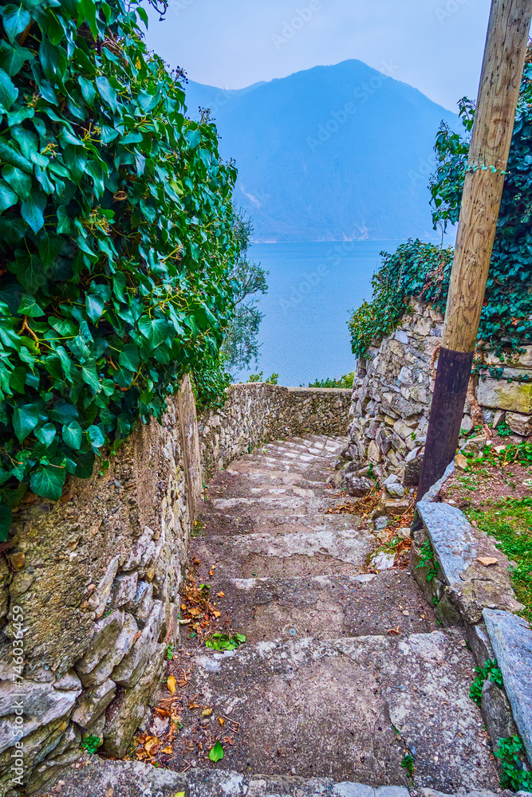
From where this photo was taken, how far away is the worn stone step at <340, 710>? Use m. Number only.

1.9

